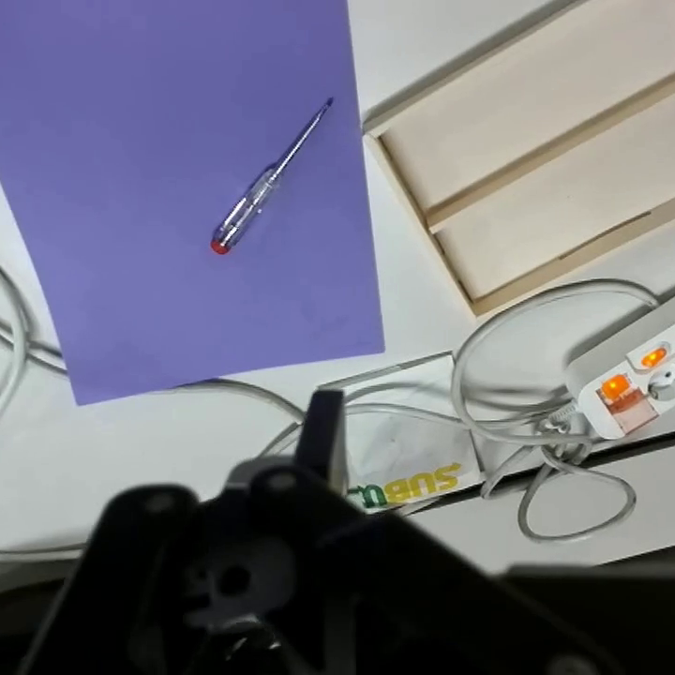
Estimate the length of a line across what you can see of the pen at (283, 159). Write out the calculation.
Actual span: about 14.3 cm
Endpoints: (214, 252), (329, 99)
Span in the image = sqrt((329 - 214)^2 + (252 - 99)^2) = 191 px
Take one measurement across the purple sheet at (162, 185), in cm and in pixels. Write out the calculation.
Actual span: about 25.8 cm
Endpoints: (9, 202), (364, 163)
Span in the image = sqrt((364 - 9)^2 + (202 - 163)^2) = 357 px
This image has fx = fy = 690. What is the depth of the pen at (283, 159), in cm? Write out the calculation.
Depth = focal length * actual span / span in the image = 690 * 14.3 / 191 = 51.7 cm
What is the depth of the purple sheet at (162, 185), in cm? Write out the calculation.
Depth = focal length * actual span / span in the image = 690 * 25.8 / 357 = 49.9 cm
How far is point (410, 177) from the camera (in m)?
0.52
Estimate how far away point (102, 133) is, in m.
0.48
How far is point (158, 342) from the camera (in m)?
0.57
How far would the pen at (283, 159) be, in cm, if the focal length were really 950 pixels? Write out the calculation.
Depth = focal length * actual span / span in the image = 950 * 14.3 / 191 = 71.1 cm
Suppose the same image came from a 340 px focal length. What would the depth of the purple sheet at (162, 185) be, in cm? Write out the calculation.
Depth = focal length * actual span / span in the image = 340 * 25.8 / 357 = 24.6 cm
